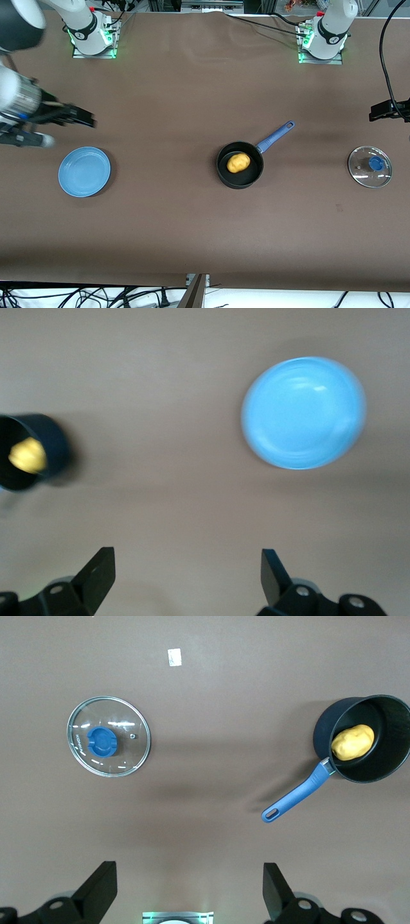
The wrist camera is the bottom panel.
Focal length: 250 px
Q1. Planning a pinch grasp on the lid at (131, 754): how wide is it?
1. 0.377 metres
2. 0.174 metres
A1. 2

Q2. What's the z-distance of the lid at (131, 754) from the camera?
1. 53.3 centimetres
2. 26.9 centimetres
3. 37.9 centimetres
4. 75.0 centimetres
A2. 1

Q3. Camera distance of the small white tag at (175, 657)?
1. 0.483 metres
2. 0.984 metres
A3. 1

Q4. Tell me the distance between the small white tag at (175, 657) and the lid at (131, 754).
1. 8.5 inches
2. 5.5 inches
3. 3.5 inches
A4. 1

